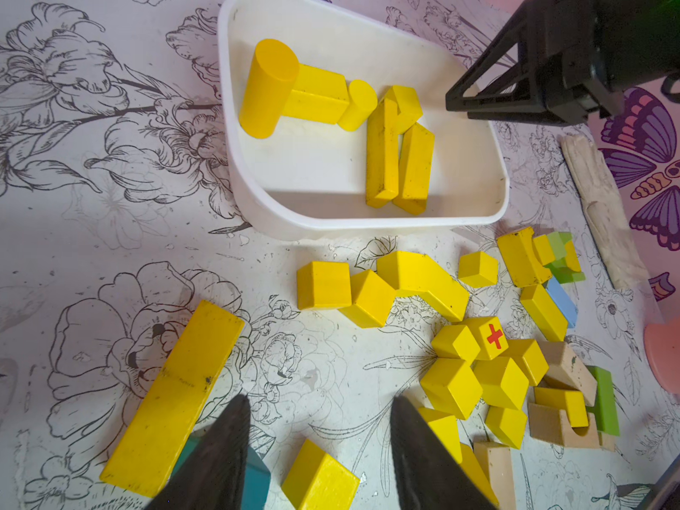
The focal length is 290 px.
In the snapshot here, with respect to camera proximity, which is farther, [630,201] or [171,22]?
[630,201]

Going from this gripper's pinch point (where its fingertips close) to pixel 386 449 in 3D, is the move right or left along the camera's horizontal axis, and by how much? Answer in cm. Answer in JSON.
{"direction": "right", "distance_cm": 4.0}

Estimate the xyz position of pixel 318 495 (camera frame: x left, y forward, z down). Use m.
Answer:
(0.013, 0.162, 0.126)

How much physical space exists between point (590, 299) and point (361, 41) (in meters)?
0.440

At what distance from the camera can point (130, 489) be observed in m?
0.134

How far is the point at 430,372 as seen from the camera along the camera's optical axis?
0.820ft

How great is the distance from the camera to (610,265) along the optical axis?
45.9 cm

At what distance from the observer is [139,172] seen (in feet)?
0.596

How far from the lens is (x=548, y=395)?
11.98 inches

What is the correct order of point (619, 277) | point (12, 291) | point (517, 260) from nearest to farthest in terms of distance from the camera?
point (12, 291)
point (517, 260)
point (619, 277)

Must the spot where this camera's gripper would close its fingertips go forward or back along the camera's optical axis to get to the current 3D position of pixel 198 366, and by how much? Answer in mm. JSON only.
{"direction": "forward", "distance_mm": 64}

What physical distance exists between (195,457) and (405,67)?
12.00 inches

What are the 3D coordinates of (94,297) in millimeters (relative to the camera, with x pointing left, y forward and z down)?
(141, 156, 23)

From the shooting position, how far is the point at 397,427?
0.087 metres

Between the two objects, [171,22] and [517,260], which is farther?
[517,260]

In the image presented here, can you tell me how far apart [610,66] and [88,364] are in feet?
1.130

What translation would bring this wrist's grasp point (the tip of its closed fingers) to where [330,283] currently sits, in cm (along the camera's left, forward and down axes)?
(0.2, 10.1, -3.1)

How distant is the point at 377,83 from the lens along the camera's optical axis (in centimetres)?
27.7

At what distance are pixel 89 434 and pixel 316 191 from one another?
0.203m

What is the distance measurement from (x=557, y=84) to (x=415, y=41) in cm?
11.7

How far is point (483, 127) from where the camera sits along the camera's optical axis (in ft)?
0.920

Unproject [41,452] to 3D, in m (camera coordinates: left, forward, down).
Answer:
(0.147, 0.132, 0.091)

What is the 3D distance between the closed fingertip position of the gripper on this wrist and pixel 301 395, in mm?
114

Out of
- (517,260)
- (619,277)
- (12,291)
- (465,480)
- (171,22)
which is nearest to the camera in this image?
(465,480)

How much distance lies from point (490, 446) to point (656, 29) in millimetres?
287

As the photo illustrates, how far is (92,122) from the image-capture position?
17.5 centimetres

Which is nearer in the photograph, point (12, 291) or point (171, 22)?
point (12, 291)
